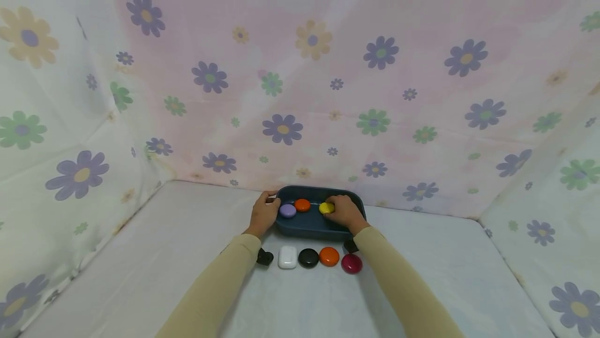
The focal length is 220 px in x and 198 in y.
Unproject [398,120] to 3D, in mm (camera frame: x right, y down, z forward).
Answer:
(213, -123, 513)

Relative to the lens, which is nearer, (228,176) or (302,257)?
(302,257)

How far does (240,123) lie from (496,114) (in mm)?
566

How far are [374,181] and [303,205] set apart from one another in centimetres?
22.6

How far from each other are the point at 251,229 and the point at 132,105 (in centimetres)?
41.3

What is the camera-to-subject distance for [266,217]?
0.55 metres

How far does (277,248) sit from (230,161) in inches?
11.76

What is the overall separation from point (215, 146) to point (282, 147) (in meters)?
0.19

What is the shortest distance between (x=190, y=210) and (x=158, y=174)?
0.573ft

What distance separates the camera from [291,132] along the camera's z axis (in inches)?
21.69

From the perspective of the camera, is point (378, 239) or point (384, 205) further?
point (384, 205)

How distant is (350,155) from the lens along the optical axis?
59.7cm

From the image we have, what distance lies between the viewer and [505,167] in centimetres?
56.2

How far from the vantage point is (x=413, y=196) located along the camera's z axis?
67.6 cm

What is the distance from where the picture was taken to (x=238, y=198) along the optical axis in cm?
67.7

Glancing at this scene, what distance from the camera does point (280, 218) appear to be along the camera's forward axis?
0.63 m

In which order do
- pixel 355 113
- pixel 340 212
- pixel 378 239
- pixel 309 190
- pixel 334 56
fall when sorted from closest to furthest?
pixel 334 56 < pixel 378 239 < pixel 355 113 < pixel 340 212 < pixel 309 190

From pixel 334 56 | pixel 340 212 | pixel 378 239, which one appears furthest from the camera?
pixel 340 212

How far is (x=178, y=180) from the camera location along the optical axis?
0.74m

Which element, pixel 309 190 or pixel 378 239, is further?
pixel 309 190

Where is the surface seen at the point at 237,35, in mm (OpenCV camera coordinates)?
(-124, -271, 409)

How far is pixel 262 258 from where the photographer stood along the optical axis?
0.48 metres

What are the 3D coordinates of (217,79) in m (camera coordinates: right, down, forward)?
(-0.186, -0.209, 0.472)
